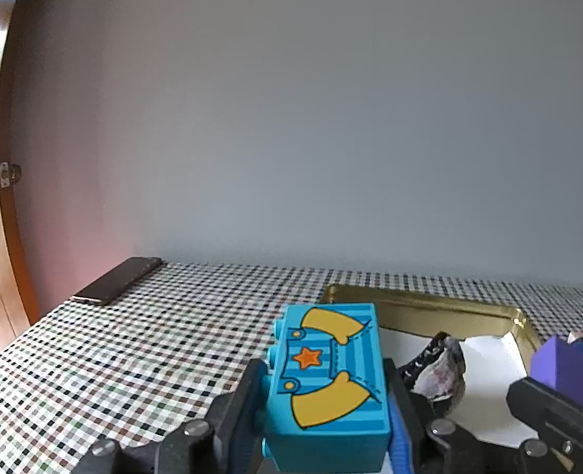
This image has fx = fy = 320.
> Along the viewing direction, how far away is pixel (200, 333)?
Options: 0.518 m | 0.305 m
0.305 m
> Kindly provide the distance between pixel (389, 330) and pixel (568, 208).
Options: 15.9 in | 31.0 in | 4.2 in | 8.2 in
15.9 in
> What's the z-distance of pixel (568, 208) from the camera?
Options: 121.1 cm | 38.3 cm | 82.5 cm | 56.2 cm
38.3 cm
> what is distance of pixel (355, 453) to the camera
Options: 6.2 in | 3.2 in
3.2 in
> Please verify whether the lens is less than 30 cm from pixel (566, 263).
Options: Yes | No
No
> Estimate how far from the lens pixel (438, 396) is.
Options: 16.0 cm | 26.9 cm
16.0 cm
